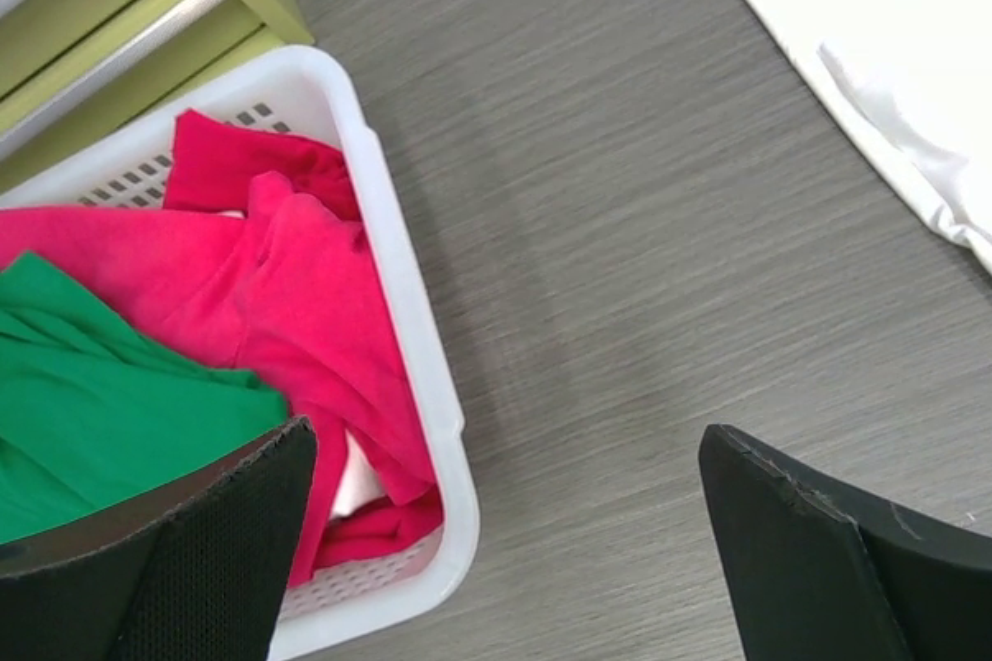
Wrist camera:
Left/right offset of the cloth near (111, 416) with respect to the end effector? Tell me briefly.

Best guess: 7.1 inches left.

Could you work out how far sideways the hand must move to line up with the white basket near (293, 89)? Tell me briefly.

4.2 inches left, approximately.

Looking down the gripper's axis, how far ahead of the tips is the cloth near (111, 416)? Tell me briefly.

3.1 inches.

How far forward, along the gripper's axis, is the white basket near (293, 89) from the tips of the jaws? Tell me briefly.

8.4 inches ahead.

